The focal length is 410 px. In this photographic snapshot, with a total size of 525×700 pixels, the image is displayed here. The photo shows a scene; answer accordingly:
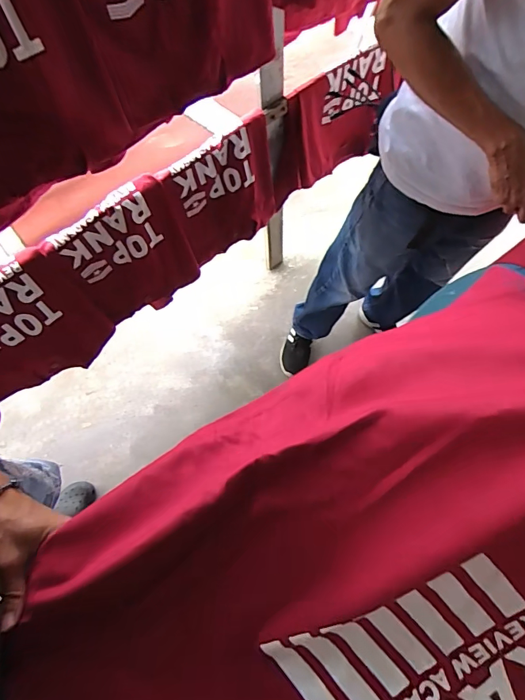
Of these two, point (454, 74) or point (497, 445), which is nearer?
point (497, 445)

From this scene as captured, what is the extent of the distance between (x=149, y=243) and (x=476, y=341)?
84.4 centimetres

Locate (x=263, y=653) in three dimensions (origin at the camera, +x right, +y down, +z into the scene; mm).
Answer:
(1, 303, 412)

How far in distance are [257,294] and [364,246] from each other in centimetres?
70.2

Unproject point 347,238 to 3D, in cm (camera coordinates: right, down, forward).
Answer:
(20.6, -27.0, 99.5)

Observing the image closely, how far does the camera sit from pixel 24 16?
1.852 ft

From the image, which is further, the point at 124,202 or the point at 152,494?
the point at 124,202

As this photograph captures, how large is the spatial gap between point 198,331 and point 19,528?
47.00 inches

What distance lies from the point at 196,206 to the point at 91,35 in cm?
46.7

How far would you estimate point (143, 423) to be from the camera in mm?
1442

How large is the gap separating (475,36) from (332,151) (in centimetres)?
78.2

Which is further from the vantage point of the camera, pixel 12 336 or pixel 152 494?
pixel 12 336

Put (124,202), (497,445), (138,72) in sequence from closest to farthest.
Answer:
(497,445) → (138,72) → (124,202)

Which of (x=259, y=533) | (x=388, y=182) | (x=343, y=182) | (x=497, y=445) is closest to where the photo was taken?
(x=497, y=445)

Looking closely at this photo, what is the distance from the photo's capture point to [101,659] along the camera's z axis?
1.264 ft

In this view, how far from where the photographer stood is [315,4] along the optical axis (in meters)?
0.861

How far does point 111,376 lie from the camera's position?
149.4 centimetres

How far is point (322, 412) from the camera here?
44.0 cm

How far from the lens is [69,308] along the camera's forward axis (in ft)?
3.287

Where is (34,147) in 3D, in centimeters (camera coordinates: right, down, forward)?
(-37.3, -33.1, 67.5)

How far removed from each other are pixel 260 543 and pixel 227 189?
37.59 inches

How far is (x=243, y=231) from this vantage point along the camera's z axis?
4.040 feet

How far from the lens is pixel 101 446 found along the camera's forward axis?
55.41 inches
